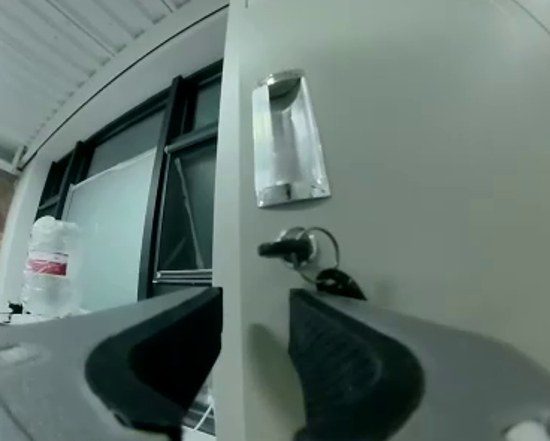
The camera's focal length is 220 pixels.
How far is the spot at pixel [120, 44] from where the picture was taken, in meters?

1.34 m.

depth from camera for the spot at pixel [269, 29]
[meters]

0.20 m.

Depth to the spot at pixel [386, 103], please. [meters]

0.14 m.

